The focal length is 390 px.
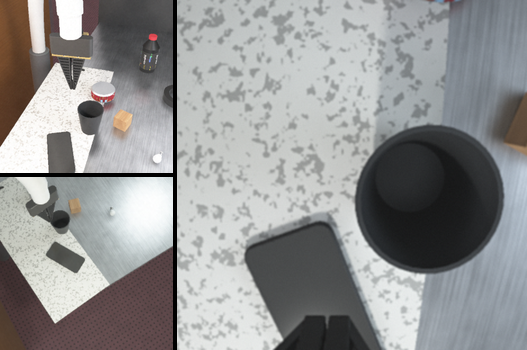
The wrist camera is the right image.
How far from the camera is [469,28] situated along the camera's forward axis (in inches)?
10.23

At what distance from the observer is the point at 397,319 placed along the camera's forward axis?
29.0 cm

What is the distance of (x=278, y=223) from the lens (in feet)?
0.92

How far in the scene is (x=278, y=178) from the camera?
274 mm

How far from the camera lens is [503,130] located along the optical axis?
0.887ft

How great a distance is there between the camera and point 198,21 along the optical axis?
258mm

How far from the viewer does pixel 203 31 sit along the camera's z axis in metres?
0.26
